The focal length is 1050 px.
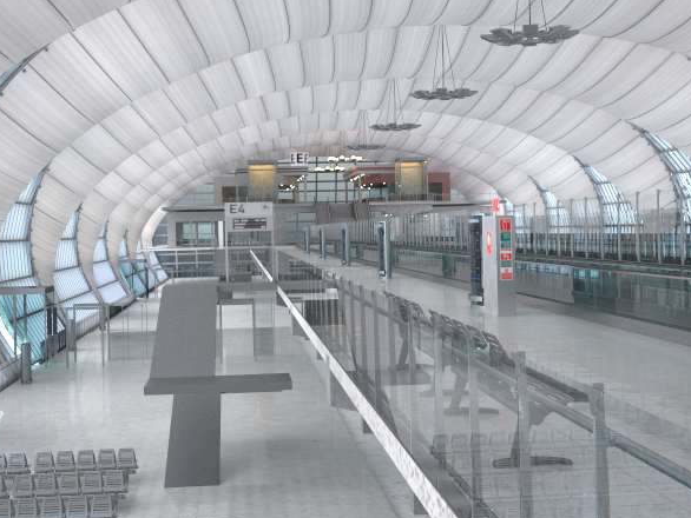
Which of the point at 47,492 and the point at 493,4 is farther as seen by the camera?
the point at 493,4

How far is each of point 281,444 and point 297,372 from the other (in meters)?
16.4

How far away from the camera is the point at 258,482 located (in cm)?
2779

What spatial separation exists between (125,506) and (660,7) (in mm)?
35314

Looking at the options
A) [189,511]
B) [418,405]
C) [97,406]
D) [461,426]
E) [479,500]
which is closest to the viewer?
[479,500]

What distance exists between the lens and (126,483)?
26287 mm

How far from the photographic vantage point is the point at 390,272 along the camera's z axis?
34.2 meters

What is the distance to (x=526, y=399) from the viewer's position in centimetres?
439

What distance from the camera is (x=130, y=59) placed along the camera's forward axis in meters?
45.6

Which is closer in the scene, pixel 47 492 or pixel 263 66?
pixel 47 492

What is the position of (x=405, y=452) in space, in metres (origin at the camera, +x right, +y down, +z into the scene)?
(0.44, 1.44, 7.82)

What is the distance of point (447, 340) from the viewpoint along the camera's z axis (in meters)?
6.03

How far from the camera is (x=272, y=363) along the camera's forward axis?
52.7m

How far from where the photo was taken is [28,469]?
28326 millimetres

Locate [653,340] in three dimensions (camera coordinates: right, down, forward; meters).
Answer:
(4.22, 1.12, 14.34)

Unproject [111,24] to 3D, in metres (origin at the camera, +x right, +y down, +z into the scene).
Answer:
(-9.75, -9.80, 43.28)

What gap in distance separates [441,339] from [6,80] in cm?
4044

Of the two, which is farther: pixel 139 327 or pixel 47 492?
pixel 139 327

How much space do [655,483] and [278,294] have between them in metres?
31.2

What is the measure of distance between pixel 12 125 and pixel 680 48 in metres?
33.1

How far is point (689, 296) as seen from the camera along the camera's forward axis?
45.3ft

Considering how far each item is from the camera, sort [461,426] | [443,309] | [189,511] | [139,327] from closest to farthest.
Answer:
[461,426], [443,309], [189,511], [139,327]

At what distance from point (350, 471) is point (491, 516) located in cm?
2410
